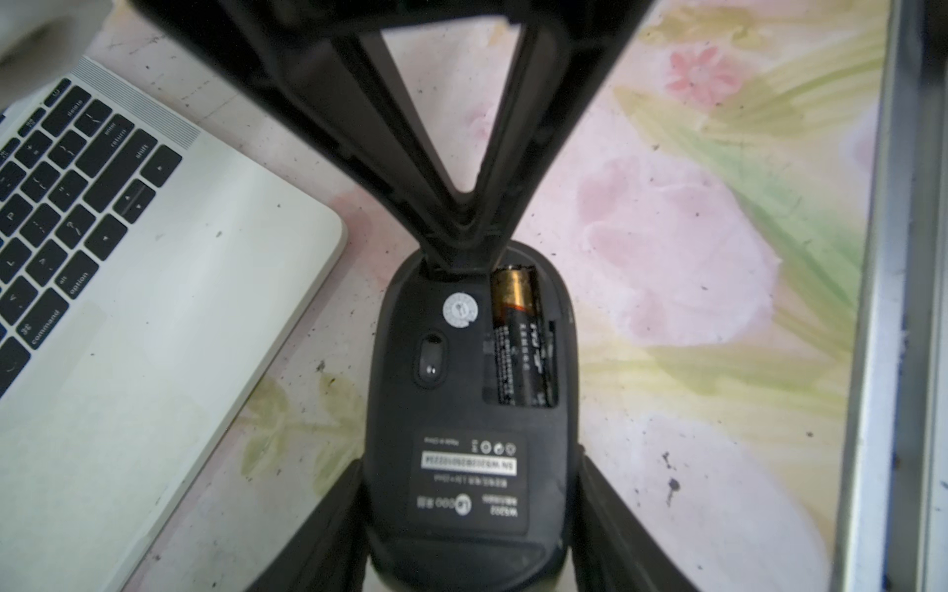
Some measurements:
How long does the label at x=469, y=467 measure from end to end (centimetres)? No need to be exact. about 3 cm
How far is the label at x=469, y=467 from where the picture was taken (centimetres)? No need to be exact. about 8 cm
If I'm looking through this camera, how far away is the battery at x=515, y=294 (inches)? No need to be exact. about 4 in
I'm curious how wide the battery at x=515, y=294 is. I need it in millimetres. about 13 mm
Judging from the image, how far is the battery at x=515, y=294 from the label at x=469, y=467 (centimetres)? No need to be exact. about 4 cm
